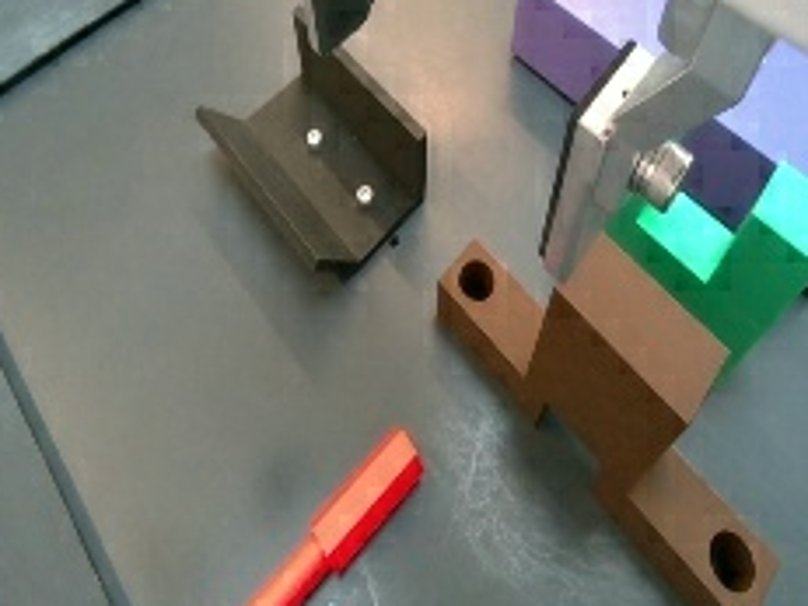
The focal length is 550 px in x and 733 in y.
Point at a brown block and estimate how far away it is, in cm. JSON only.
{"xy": [624, 376], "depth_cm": 20.7}
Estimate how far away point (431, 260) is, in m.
0.337
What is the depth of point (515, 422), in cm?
29.5
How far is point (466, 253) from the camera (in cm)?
30.4
